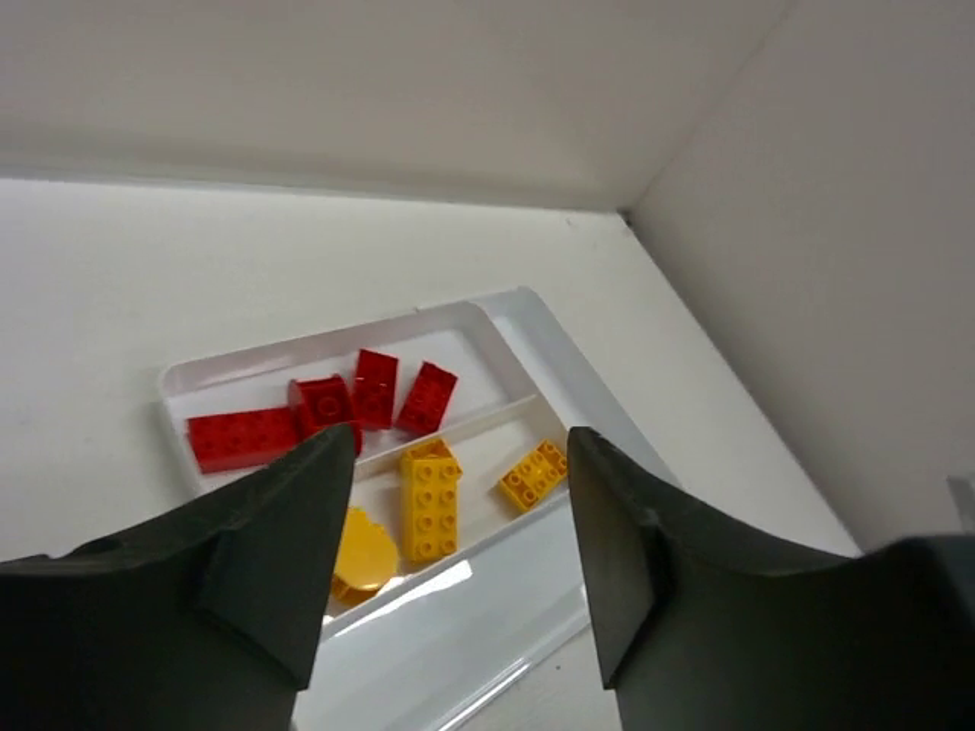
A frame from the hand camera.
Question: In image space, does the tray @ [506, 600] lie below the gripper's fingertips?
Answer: Yes

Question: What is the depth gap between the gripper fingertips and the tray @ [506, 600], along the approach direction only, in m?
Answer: 0.053 m

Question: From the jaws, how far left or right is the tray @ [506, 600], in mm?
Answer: Right 17 mm

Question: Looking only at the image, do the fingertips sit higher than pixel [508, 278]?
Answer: No

